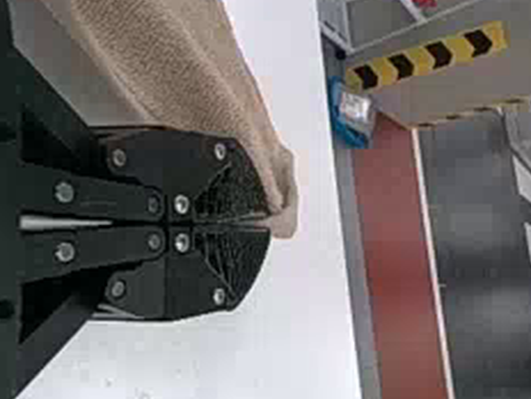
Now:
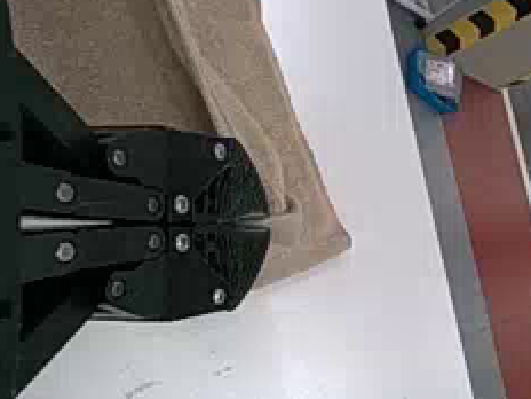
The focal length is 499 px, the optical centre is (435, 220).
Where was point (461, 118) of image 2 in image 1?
[370, 153]
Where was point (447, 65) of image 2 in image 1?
[362, 100]
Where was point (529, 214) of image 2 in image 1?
[426, 252]
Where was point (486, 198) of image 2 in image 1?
[386, 233]
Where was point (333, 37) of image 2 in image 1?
[276, 103]
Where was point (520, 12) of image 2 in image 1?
[438, 62]
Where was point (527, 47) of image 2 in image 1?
[441, 94]
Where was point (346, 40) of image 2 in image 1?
[288, 105]
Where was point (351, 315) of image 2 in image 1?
[268, 385]
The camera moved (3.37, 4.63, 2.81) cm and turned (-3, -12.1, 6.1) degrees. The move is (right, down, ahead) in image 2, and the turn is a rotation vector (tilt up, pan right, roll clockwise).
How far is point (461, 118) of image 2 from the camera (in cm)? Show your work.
Same point in image 1: (370, 153)
Lens distortion: small
Corrected for the turn = (370, 153) rotated by (3, 12.1, -6.1) degrees = (467, 128)
Parallax in y = 128 - 118 = 10 px
Pixels from centre = 128 - 220 = -92 px
Depth = (focal length * move down - pixels from centre * move ahead) / parallax = (499 * 4.63 - (-92) * 2.81) / 10 = (2310.37 - (-258.52)) / 10 = 2568.89 / 10 = 256.9 cm
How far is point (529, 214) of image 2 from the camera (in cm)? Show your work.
Same point in image 1: (426, 252)
Lens distortion: small
Corrected for the turn = (426, 252) rotated by (3, 12.1, -6.1) degrees = (534, 221)
Parallax in y = 221 - 214 = 7 px, too small to triangulate
Estimated depth ~ 303.5 cm
